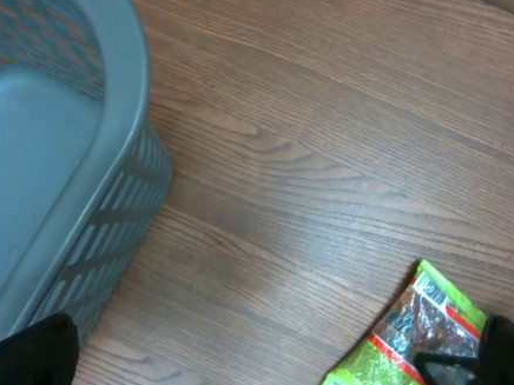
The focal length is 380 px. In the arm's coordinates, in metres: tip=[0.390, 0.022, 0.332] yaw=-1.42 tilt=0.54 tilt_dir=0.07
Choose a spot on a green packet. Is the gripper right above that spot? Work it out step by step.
Green packet: at (433, 322)
Going straight down, the gripper lands at: (259, 254)
Offset right in the image ≈ 0.191 m
Offset up in the image ≈ -0.070 m
Image right, in the arm's axes = (cos(yaw), sin(yaw)) = (cos(-1.42), sin(-1.42)) = (0.150, -0.989)
Image up, in the arm's axes = (-sin(yaw), cos(yaw)) = (0.989, 0.150)
Move = offset right × image right + offset up × image up = 0.191 × (0.150, -0.989) + (-0.070) × (0.989, 0.150) = (-0.041, -0.199) m
Goal = tip + move = (0.390, 0.022) + (-0.041, -0.199) = (0.349, -0.177) m
Length of the move = √((-0.041)² + (-0.199)²) = 0.203 m
Lined up (within 0.02 m)? 0.203 ≥ 0.02, so no
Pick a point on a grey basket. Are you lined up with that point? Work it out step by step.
Grey basket: at (32, 165)
Going straight down, the gripper lands at: (259, 254)
Offset right in the image ≈ -0.260 m
Offset up in the image ≈ 0.098 m
Image right, in the arm's axes = (cos(yaw), sin(yaw)) = (cos(-1.42), sin(-1.42)) = (0.150, -0.989)
Image up, in the arm's axes = (-sin(yaw), cos(yaw)) = (0.989, 0.150)
Move = offset right × image right + offset up × image up = -0.260 × (0.150, -0.989) + 0.098 × (0.989, 0.150) = (0.058, 0.272) m
Goal = tip + move = (0.390, 0.022) + (0.058, 0.272) = (0.448, 0.294) m
Length of the move = √(0.058² + 0.272²) = 0.278 m
Lined up (within 0.02 m)? 0.278 ≥ 0.02, so no
